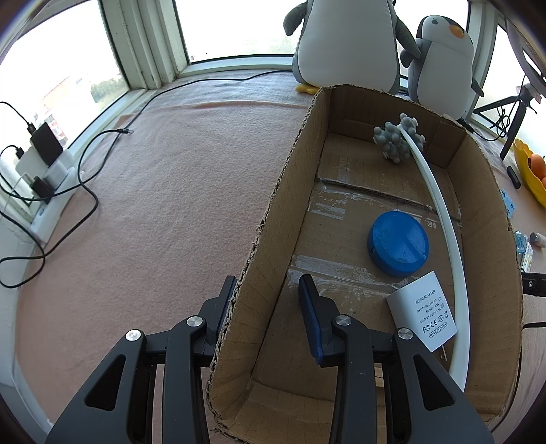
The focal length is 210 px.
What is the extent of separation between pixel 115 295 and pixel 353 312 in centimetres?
18.6

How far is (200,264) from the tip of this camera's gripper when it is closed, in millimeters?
55

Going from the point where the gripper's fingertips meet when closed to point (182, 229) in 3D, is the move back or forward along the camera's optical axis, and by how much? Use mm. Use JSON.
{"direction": "forward", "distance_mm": 37}

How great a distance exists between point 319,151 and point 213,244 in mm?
124

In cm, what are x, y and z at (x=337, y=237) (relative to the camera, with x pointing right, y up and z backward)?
(5.1, -0.7, -15.0)

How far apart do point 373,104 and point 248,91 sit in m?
0.219

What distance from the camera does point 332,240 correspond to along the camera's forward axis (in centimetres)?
14.9

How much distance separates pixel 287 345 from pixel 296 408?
0.043 metres

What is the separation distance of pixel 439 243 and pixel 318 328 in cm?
14.2

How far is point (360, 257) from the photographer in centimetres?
14.0

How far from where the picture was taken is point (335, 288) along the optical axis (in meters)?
0.130

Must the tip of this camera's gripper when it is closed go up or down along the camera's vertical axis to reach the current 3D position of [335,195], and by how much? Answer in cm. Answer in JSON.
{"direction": "up", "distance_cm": 6.2}

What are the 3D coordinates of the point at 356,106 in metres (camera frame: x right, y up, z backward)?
(0.091, 0.125, -0.178)

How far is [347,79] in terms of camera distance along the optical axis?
240 millimetres

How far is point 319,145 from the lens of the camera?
17.9 cm

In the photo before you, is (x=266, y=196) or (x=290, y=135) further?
(x=290, y=135)

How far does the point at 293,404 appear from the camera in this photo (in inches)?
3.62

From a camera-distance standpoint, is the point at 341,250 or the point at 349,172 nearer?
the point at 341,250

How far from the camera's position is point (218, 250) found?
0.509ft

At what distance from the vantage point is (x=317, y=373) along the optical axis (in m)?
0.103

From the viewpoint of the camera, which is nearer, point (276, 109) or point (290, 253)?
point (290, 253)

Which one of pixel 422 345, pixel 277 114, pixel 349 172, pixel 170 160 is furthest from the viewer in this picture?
pixel 277 114

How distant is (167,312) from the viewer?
0.132 meters

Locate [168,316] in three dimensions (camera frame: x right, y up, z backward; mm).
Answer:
(-72, -64, -131)

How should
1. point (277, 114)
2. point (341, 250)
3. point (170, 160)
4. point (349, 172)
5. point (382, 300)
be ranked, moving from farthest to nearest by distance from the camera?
point (277, 114), point (170, 160), point (349, 172), point (341, 250), point (382, 300)

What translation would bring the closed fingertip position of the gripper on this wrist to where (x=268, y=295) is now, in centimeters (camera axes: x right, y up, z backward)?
(0.0, -0.1, 2.1)

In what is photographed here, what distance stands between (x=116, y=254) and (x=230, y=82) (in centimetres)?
35.6
